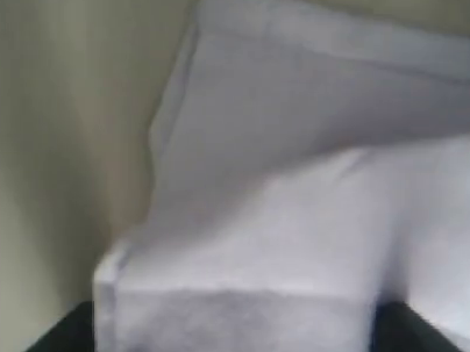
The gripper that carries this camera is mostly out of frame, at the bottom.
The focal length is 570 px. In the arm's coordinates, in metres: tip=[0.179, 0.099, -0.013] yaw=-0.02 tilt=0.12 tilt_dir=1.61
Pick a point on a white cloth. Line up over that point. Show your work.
White cloth: at (234, 303)
Where the gripper would land: (238, 337)
Gap right in the image: about -0.001 m
Gap up in the image: about 0.008 m
Image right, in the arm's axes = (cos(yaw), sin(yaw)) = (cos(-0.02), sin(-0.02)) = (1.000, -0.020)
Image up, in the arm's axes = (-sin(yaw), cos(yaw)) = (0.020, 1.000)
Move = gap right * image right + gap up * image up = -0.001 * (1.000, -0.020) + 0.008 * (0.020, 1.000) = (-0.001, 0.008) m
New position = tip + move = (0.179, 0.099) + (-0.001, 0.008) = (0.178, 0.107) m
Distance to move = sqrt((-0.001)^2 + 0.008^2) = 0.008 m
Lined up to begin with (within 0.02 m)? 0.008 < 0.02, so yes
